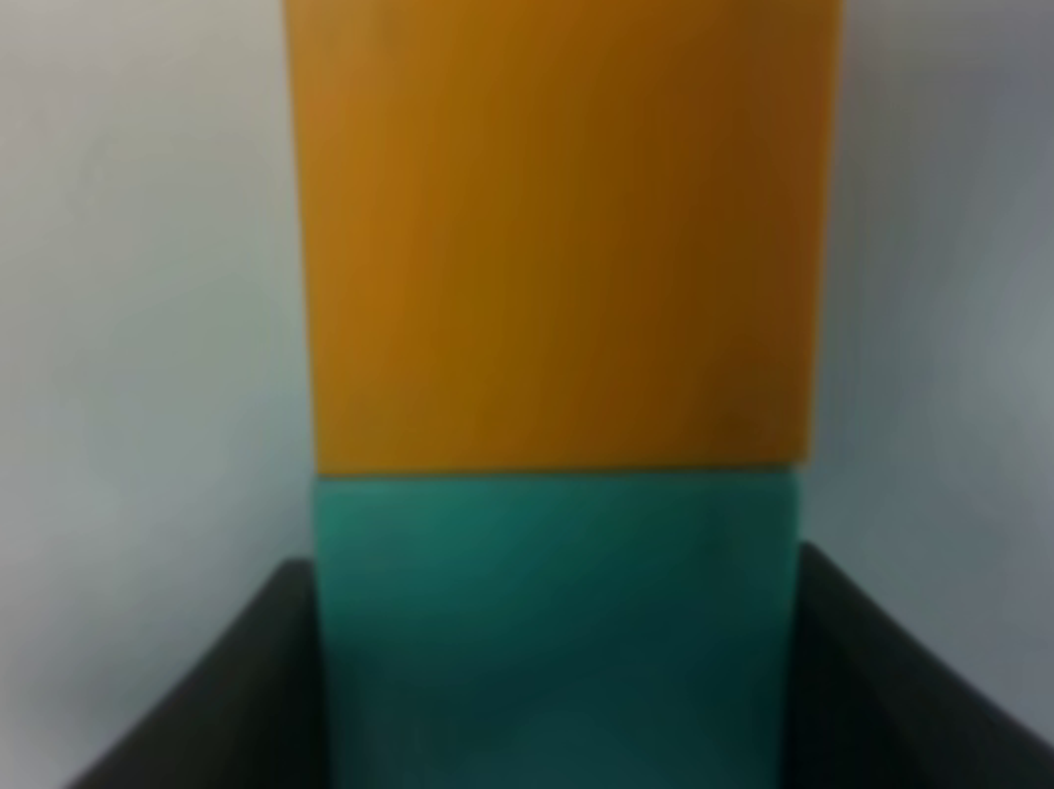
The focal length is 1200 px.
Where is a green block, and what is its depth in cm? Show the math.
Pixel: (549, 614)
Opposite edges: (320, 628), (790, 628)
Size in pixels = 790 − 320 = 470 px
Actual size ≈ 4.5 cm
Distance = focal length × actual size ÷ size in pixels = 1200 × 4.5 ÷ 470 = 11.5 cm
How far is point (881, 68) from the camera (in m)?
0.123
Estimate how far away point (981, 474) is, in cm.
13.7
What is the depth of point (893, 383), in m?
0.133
